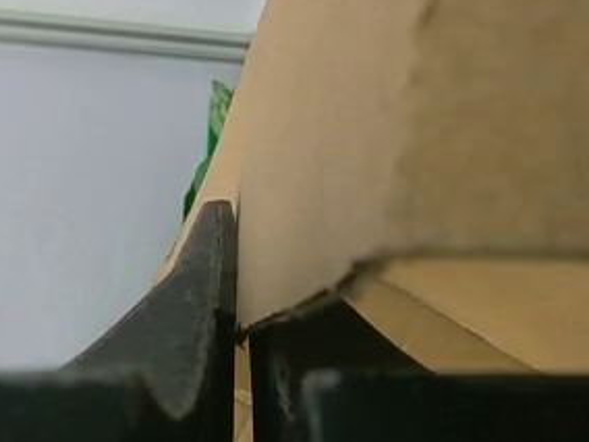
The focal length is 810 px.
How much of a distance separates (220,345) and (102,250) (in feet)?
2.660

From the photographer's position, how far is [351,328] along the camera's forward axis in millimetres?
91

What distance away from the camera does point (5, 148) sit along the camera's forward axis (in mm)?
864

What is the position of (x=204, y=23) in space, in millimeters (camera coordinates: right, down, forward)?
(-105, -230, 926)

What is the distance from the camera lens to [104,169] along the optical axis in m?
0.893

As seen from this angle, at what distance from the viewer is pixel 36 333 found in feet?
2.744

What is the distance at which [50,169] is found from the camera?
2.870 feet

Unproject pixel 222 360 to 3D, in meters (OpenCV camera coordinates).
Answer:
(-0.007, 0.014, 0.083)

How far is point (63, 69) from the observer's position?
2.955 ft

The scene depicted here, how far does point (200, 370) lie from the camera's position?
3.09 inches

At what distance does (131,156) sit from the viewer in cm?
90.5

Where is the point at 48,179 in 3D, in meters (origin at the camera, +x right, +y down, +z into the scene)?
(-0.268, -0.045, 0.871)

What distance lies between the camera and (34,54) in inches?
35.19
